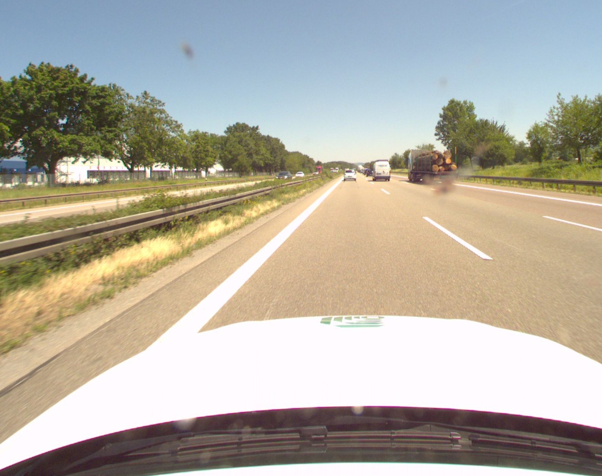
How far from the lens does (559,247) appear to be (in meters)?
7.06

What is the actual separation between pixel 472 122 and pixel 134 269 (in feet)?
209

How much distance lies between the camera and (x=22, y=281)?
535 centimetres

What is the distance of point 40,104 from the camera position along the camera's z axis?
49.0 m

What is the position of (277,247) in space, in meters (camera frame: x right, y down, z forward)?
(-0.40, 0.15, 8.07)

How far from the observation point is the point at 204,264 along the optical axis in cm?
698

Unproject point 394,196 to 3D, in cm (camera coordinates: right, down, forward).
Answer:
(527, -228, 2145)

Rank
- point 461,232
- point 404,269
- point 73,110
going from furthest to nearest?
1. point 73,110
2. point 461,232
3. point 404,269

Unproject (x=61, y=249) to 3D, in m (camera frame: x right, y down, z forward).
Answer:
(-3.32, 0.10, 6.13)

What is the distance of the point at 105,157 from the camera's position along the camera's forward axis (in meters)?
58.9

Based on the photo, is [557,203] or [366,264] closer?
[366,264]

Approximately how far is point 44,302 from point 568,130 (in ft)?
129

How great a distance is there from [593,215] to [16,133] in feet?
198

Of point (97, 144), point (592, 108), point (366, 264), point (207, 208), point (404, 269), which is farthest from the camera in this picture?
point (97, 144)

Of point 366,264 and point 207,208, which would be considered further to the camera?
point 207,208

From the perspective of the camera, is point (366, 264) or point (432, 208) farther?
point (432, 208)

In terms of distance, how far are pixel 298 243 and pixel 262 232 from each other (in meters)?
1.89

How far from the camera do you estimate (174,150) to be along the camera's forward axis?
2945 inches

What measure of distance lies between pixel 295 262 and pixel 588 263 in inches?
184

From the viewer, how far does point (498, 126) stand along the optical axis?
54.0 m

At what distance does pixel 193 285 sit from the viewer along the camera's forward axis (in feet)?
18.5

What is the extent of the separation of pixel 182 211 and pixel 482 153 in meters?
52.1

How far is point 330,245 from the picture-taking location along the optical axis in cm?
818
